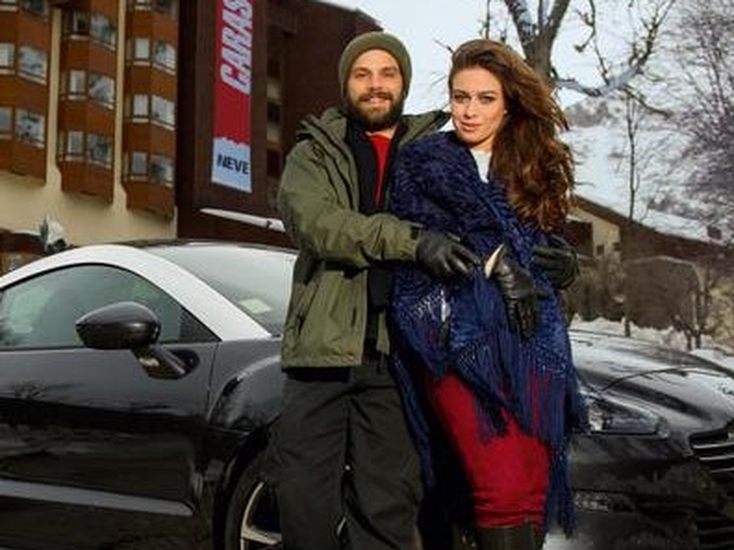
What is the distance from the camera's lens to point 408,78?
11.6 feet

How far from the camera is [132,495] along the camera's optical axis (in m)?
4.13

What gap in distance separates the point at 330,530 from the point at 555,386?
742 mm

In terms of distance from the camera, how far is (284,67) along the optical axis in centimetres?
4673

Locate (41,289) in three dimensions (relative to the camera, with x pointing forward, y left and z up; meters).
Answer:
(4.85, 1.38, -0.06)

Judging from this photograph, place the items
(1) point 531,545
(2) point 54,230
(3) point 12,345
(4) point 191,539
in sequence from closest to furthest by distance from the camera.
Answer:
(1) point 531,545 < (4) point 191,539 < (3) point 12,345 < (2) point 54,230

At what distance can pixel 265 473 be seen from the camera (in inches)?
132

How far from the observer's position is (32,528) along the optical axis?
4423 millimetres

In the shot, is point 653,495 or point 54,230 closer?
point 653,495

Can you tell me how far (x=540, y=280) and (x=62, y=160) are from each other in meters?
32.5

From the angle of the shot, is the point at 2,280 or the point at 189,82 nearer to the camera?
the point at 2,280

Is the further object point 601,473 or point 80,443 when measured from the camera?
point 80,443

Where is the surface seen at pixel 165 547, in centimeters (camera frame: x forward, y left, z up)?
(400, 70, -95)

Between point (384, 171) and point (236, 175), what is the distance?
1467 inches

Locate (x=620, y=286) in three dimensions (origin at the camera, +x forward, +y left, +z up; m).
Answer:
(46.80, -9.66, -0.45)

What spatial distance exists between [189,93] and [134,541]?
3598 centimetres

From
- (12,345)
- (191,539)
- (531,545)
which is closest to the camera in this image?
(531,545)

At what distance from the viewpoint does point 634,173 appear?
41.8m

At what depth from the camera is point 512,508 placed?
10.1 ft

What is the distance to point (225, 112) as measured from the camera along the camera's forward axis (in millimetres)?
40095

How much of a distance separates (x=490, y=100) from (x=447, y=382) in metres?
0.79

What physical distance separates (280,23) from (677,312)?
1895 centimetres

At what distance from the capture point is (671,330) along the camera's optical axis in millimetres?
42453
